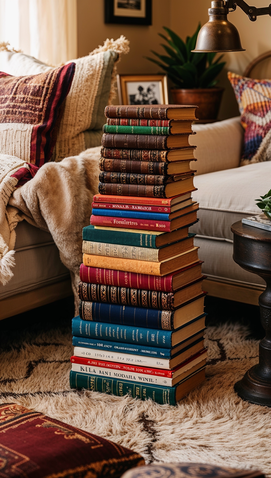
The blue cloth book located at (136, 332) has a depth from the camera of 1.7 m.
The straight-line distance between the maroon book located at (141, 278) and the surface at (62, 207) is 0.3 m.
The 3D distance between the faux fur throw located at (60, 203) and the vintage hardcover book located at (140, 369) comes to 0.5 m.
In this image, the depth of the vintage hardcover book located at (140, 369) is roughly 1.8 m.
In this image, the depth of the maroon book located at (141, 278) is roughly 1.7 m.
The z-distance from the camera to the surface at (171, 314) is 1.7 m.
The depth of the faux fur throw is 2.0 m.
